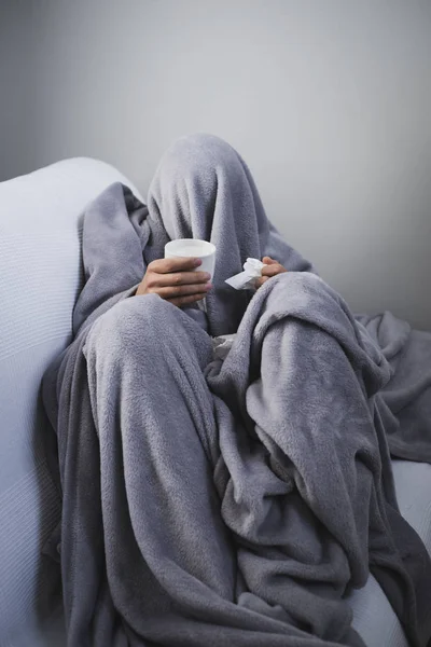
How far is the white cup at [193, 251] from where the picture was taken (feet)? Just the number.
5.6
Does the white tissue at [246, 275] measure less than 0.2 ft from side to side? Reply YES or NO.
YES
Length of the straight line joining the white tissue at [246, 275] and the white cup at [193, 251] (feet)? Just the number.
0.4
